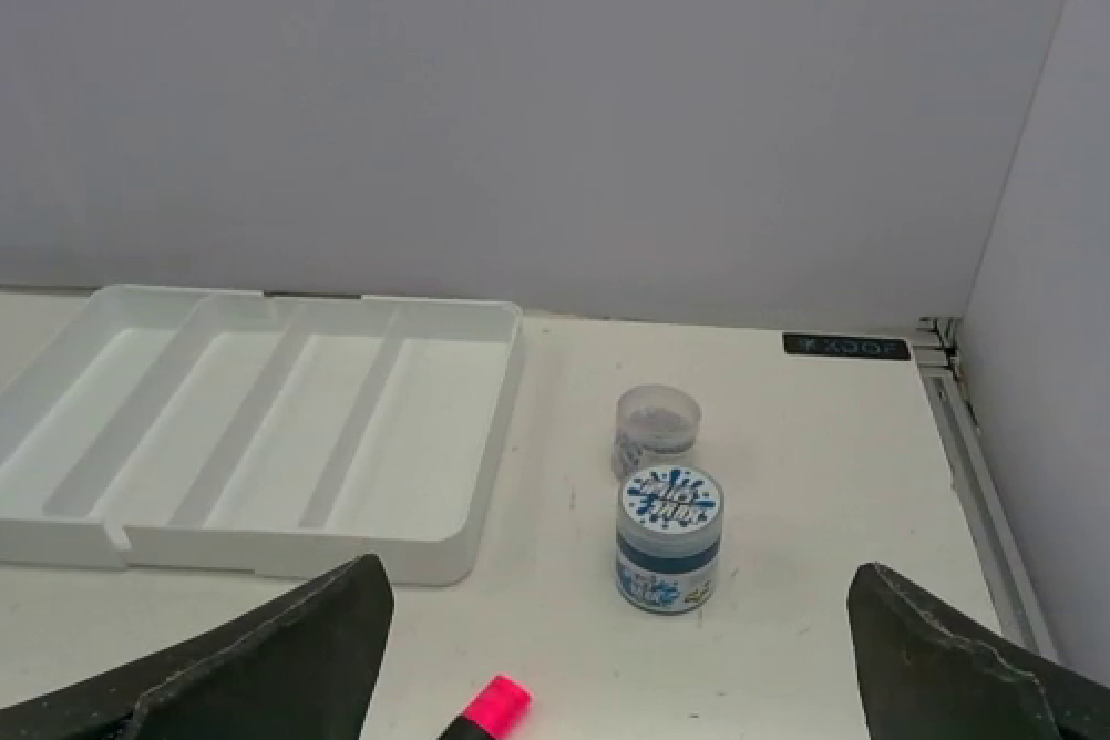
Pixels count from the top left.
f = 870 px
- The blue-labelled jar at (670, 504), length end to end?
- 9.0 centimetres
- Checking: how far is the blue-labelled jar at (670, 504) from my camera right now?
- 50.8 centimetres
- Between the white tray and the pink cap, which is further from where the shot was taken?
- the white tray
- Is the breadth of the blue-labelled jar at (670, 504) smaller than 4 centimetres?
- no
